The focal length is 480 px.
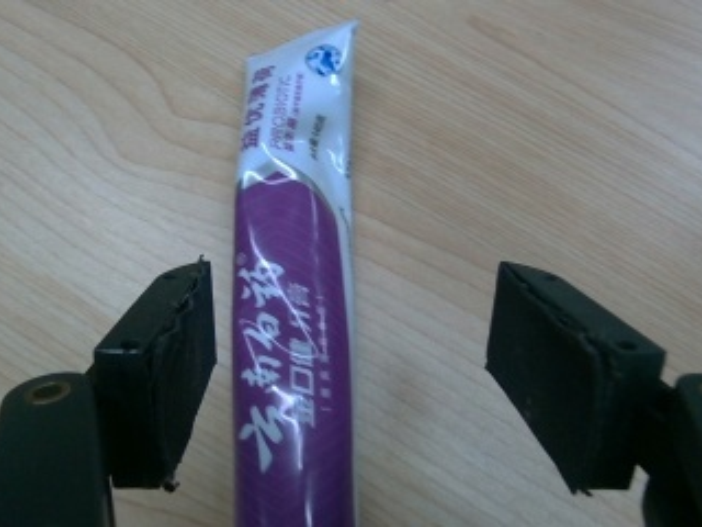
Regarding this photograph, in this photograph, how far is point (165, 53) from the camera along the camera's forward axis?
181mm

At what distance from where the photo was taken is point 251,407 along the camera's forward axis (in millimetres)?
118

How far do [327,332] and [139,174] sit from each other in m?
0.090

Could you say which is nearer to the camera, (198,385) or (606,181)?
(198,385)

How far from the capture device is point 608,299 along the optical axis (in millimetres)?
166

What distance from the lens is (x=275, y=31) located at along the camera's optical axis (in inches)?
7.53

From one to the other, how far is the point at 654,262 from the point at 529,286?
11.3 centimetres

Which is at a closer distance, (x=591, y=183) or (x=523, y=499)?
(x=523, y=499)

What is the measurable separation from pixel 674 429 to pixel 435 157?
0.129m

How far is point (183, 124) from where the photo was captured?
171mm

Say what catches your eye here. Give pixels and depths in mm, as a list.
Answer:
- tube (292, 330): 125 mm

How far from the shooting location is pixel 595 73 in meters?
0.203

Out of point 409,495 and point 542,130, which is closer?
point 409,495

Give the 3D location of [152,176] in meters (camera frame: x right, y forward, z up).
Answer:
(-0.069, 0.161, 0.030)

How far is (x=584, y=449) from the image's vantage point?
72mm

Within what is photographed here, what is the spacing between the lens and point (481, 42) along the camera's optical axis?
0.202 m

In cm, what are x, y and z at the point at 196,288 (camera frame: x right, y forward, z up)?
(-2.8, 8.4, -0.5)
